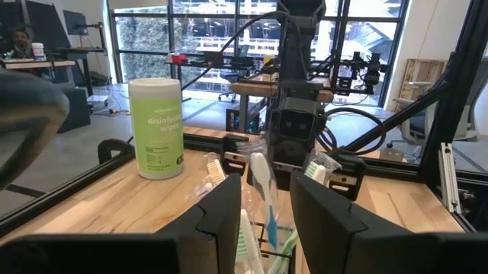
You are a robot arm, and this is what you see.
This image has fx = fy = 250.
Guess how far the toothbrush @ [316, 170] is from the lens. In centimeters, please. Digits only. 20.9
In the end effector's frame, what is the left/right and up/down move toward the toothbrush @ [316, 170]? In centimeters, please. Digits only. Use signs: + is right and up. [+4.9, -4.1]
